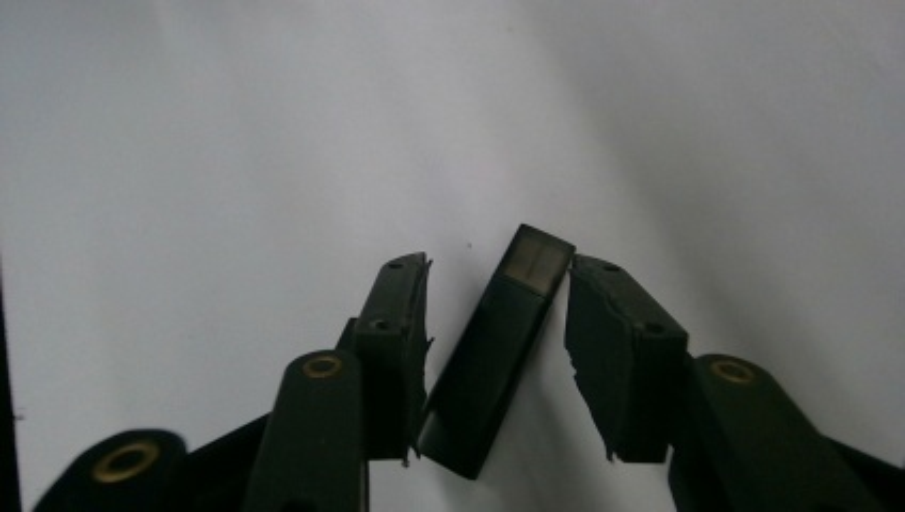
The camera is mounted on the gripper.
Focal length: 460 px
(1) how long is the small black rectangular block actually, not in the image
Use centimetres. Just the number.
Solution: 6
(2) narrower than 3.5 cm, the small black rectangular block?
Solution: Yes
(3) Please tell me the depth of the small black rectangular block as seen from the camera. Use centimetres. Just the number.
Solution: 11
